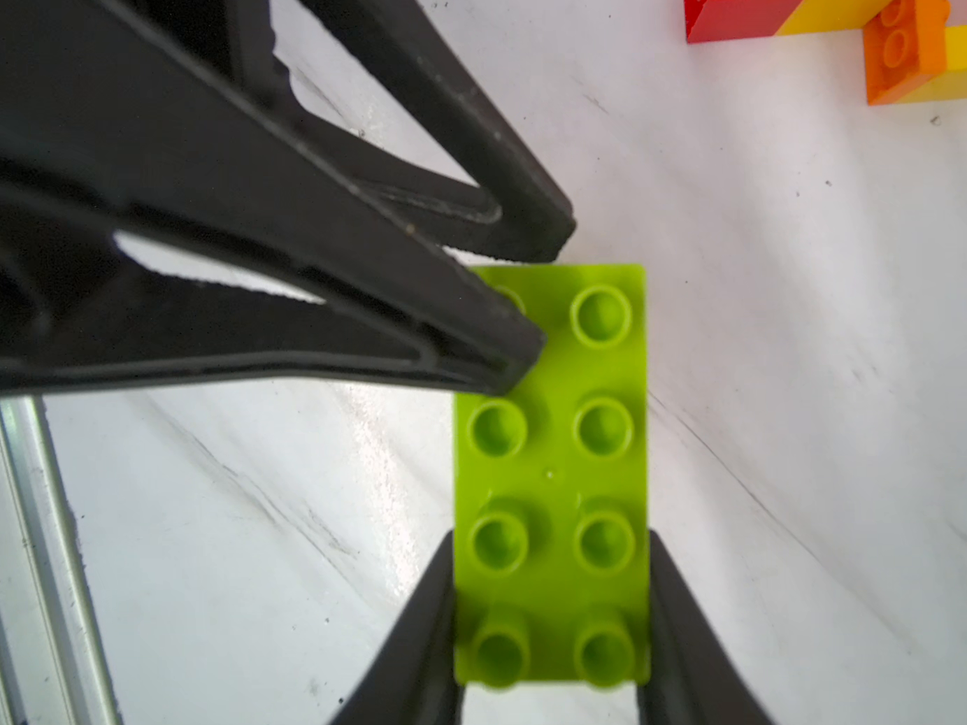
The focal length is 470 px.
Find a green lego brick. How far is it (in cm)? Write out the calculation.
Position in the image: (548, 445)
Endpoints: (454, 477), (646, 475)
Span in the image = sqrt((646 - 454)^2 + (477 - 475)^2) = 192 px
Real span ≈ 3.1 cm
Distance = focal length * real span / span in the image = 470 * 3.1 / 192 = 7.6 cm
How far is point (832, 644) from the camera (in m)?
0.204
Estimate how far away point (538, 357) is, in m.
0.070
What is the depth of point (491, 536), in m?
0.074
